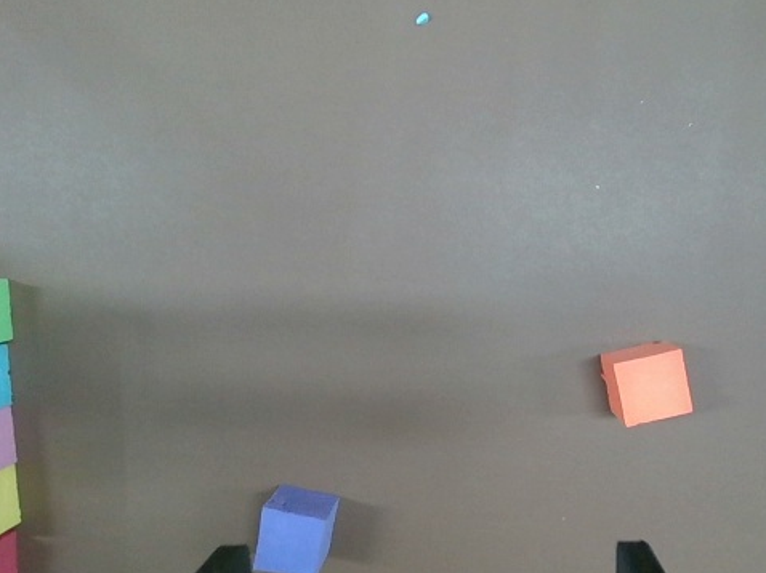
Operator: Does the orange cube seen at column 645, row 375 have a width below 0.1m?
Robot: yes
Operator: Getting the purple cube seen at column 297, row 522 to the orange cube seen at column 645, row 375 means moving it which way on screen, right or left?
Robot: right
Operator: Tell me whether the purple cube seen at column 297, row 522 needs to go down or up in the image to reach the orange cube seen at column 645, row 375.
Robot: up
